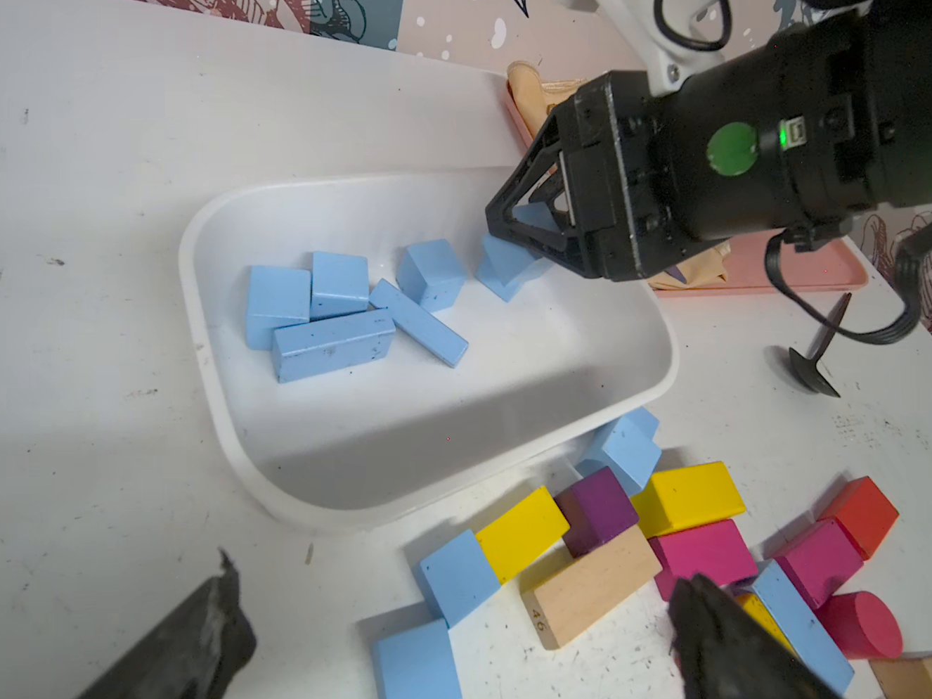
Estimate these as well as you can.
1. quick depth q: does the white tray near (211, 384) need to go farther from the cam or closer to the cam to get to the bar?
farther
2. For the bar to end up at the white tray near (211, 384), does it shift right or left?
left
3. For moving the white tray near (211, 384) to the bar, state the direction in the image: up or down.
down
